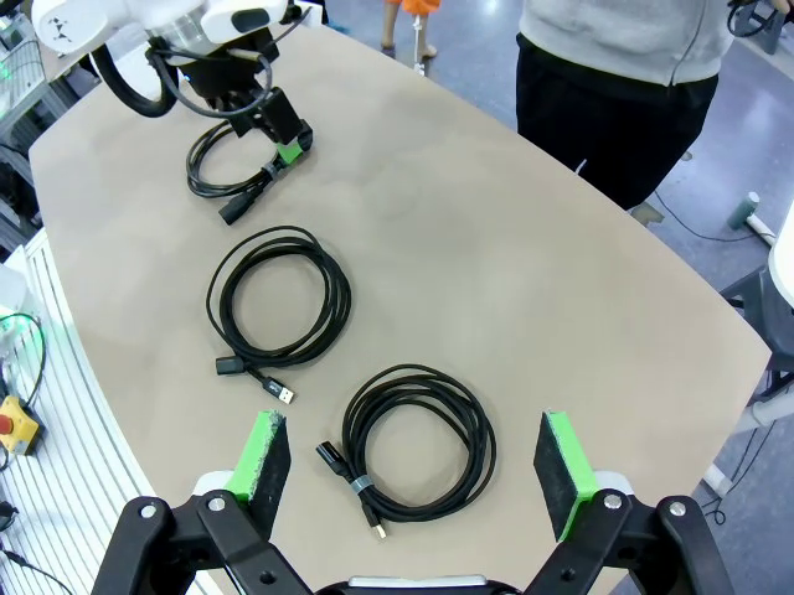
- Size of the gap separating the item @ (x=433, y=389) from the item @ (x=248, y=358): 0.052 m
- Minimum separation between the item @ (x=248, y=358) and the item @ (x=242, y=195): 0.028 m
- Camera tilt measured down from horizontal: 65°
